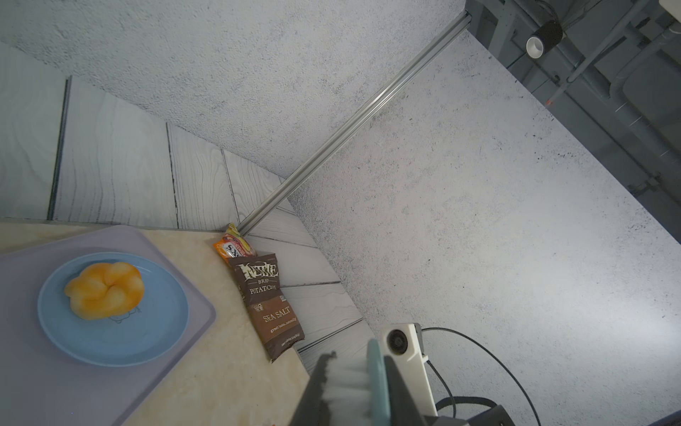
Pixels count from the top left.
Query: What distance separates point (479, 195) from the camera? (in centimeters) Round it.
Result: 75
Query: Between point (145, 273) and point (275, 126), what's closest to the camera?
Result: point (145, 273)
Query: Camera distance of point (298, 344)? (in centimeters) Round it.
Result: 66
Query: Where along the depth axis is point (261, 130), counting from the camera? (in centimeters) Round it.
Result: 73
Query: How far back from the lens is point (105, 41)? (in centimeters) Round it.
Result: 42
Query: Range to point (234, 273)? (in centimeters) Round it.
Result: 67
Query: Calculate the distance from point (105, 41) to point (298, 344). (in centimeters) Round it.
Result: 72
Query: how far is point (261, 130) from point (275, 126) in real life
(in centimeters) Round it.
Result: 4
